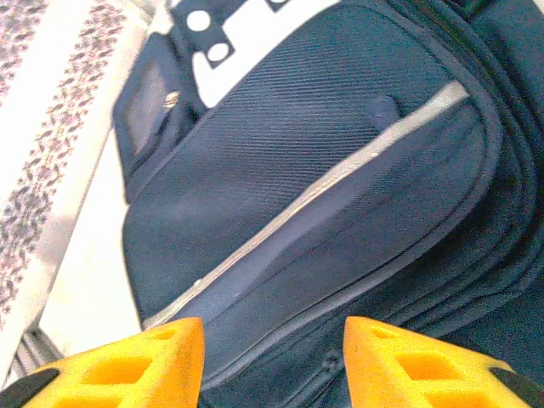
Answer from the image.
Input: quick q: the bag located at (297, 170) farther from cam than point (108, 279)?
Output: no
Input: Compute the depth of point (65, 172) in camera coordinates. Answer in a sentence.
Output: I'd say 68.3 centimeters.
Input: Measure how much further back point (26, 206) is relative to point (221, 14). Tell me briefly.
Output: By about 38.1 centimeters.
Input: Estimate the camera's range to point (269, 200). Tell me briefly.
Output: Roughly 18.5 centimeters from the viewpoint.
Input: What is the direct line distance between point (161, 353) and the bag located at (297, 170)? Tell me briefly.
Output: Around 12.6 centimeters, point to point.
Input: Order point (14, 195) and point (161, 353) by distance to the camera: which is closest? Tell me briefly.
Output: Looks like point (161, 353).
